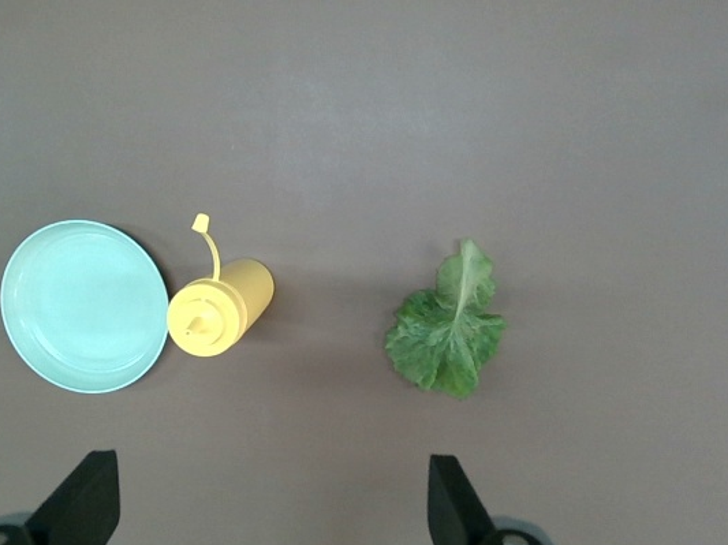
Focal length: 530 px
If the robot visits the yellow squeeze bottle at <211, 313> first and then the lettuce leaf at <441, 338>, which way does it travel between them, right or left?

Right

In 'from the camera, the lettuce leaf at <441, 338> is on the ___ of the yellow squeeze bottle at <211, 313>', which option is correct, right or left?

Right

